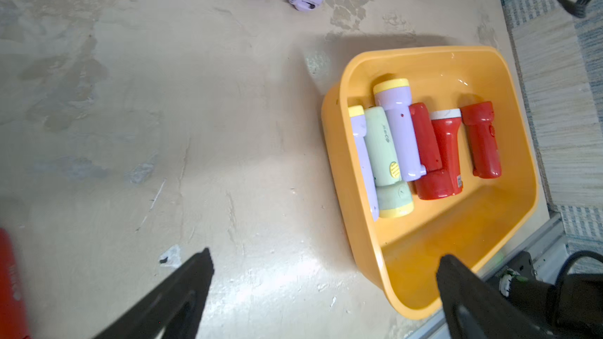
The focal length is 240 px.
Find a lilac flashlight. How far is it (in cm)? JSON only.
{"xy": [392, 91], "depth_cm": 28.8}
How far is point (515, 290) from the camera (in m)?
0.377
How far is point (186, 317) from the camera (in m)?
0.082
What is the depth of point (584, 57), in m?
0.524
